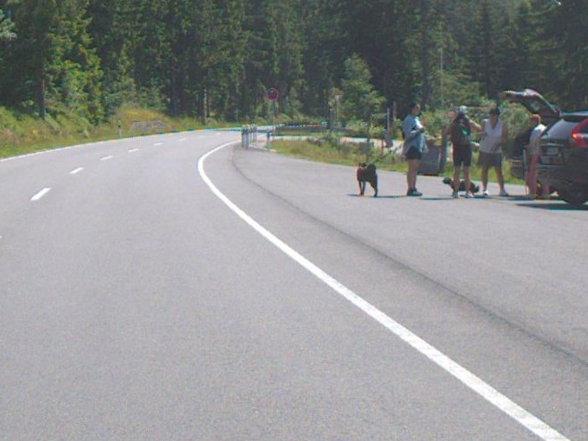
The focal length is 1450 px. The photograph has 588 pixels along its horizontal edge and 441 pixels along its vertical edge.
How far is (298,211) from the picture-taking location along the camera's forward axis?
22.4 metres

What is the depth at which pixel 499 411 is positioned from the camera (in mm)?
7773

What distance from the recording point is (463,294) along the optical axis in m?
12.5

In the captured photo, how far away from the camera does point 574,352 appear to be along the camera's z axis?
31.7 feet

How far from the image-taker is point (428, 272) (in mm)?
14172

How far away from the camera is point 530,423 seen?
750 cm

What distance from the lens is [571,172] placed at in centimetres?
2622

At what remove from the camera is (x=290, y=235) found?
717 inches
